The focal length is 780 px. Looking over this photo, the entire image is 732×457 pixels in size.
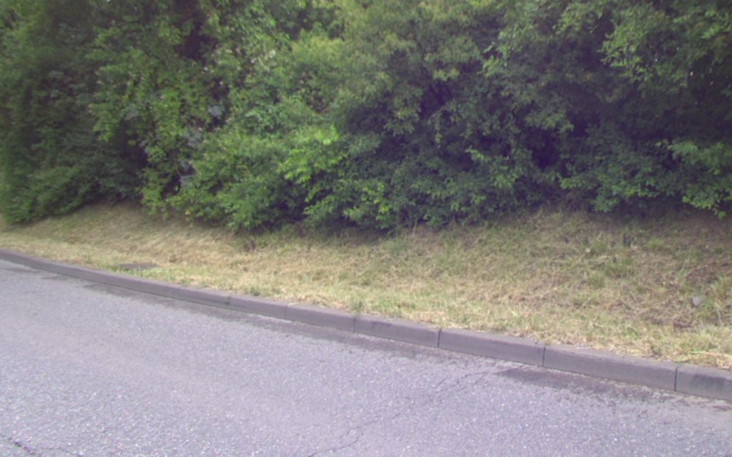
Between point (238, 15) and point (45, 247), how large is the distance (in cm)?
545

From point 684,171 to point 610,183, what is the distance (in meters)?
0.73

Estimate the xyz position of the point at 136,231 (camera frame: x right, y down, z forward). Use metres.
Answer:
(-4.22, 0.02, 14.87)

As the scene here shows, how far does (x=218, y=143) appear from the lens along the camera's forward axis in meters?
13.0

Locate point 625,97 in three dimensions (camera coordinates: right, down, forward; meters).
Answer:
(2.65, -1.30, 7.69)

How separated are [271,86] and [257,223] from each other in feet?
7.96

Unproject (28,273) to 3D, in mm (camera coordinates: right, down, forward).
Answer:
(-5087, 631, 12310)

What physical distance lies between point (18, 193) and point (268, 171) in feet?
35.2

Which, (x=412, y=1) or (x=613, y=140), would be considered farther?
(x=412, y=1)

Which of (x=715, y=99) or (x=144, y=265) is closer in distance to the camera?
(x=715, y=99)

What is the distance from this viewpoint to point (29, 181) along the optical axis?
62.9 ft

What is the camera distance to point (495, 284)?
8120 millimetres

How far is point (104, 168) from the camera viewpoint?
17249 millimetres

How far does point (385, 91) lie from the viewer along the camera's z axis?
9159 mm

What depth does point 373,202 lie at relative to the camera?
1019 centimetres

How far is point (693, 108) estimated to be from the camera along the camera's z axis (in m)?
7.45

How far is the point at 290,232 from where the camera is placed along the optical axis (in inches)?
457

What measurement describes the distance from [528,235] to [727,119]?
246 centimetres

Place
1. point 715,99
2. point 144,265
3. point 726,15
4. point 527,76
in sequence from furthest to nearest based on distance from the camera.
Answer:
point 144,265, point 527,76, point 715,99, point 726,15

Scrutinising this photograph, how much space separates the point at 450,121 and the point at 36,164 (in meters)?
14.9

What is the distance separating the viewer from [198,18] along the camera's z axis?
14.9 m

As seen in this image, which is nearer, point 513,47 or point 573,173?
point 513,47

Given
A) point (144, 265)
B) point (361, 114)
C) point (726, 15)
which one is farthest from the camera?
point (144, 265)
